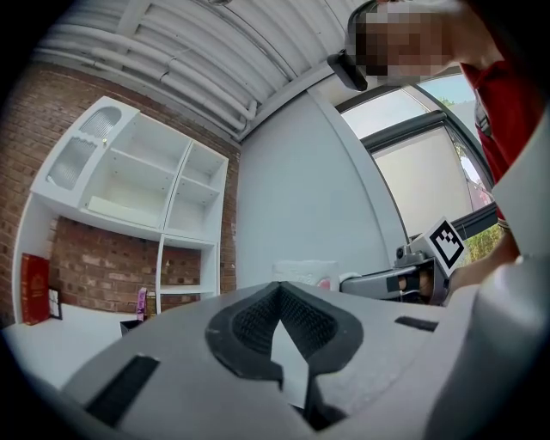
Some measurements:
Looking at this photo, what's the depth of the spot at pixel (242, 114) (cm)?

110.5 centimetres

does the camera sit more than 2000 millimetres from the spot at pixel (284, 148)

no

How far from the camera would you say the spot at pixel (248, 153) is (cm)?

142.5 centimetres

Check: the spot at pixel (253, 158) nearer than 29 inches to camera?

no

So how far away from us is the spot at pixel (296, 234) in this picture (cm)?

77.8 centimetres

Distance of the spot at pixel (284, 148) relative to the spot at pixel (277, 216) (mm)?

626 millimetres

